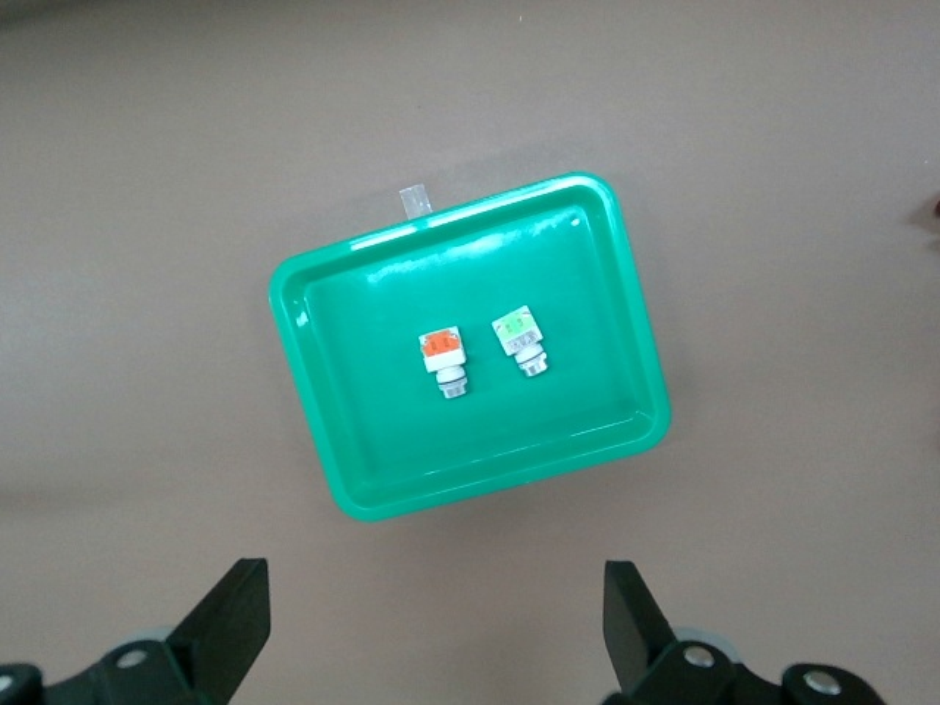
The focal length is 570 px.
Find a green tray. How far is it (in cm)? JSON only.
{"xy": [544, 246], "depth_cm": 53.7}
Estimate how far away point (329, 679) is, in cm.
60.4
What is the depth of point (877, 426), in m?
0.54
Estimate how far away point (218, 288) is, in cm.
55.8
